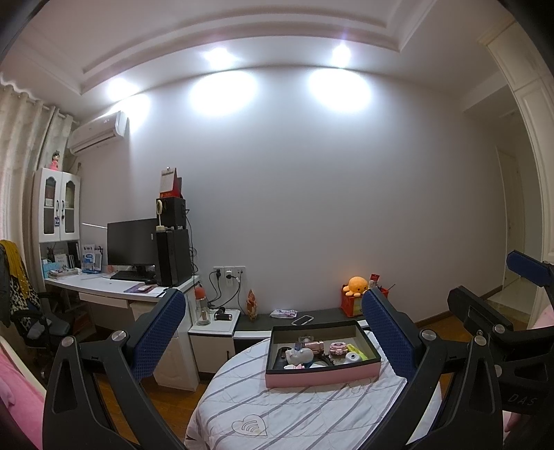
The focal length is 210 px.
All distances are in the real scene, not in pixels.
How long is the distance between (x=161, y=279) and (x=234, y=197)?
0.773m

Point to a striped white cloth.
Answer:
(277, 415)

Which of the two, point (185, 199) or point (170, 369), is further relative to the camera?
point (185, 199)

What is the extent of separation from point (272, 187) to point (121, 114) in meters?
1.642

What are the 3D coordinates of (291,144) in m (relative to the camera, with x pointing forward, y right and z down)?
(1.542, 0.148, -0.636)

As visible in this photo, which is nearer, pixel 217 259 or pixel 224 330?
pixel 224 330

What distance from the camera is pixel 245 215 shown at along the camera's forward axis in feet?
5.057

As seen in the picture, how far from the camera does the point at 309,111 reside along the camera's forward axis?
154.2 centimetres

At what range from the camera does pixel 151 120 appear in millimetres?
1547

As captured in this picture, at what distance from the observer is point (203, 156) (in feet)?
5.059

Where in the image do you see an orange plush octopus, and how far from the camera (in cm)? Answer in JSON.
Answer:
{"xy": [356, 285], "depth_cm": 135.4}

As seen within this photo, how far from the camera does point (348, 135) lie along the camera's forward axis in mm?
1544

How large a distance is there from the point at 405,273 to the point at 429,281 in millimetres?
344

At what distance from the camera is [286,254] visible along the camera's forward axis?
5.064 feet

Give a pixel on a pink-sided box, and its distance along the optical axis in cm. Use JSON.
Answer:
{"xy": [321, 375], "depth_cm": 38.9}

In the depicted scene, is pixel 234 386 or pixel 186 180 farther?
pixel 186 180

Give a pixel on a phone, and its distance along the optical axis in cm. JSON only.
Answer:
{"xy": [302, 319], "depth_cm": 139.3}

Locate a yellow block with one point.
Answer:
[357,351]

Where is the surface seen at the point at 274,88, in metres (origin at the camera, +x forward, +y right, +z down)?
(1.542, 0.024, -1.187)

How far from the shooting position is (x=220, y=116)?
5.060ft

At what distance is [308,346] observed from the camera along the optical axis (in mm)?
510

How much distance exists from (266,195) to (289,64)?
4.200ft

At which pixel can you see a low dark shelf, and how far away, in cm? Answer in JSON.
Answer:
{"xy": [263, 320], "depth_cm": 142.7}
